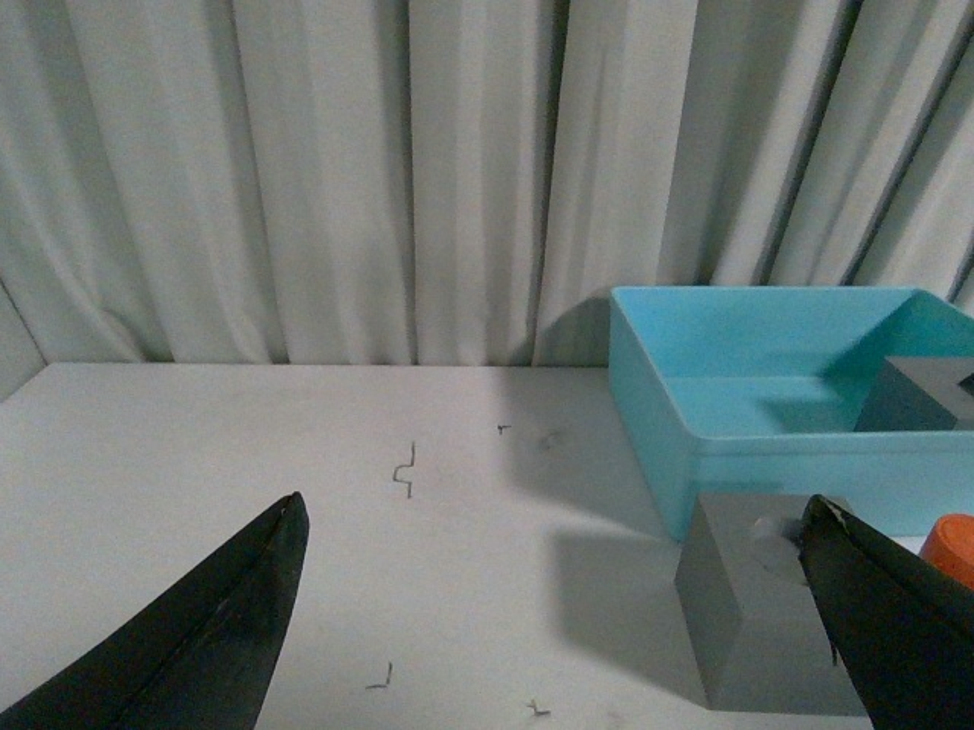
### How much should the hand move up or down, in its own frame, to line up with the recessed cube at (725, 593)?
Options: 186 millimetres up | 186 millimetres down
186 millimetres down

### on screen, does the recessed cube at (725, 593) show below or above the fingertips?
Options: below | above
below

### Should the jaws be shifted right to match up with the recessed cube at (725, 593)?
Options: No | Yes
Yes

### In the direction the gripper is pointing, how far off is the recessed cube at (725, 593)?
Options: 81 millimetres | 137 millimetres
137 millimetres

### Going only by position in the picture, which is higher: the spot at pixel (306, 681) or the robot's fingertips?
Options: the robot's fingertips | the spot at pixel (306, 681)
the robot's fingertips

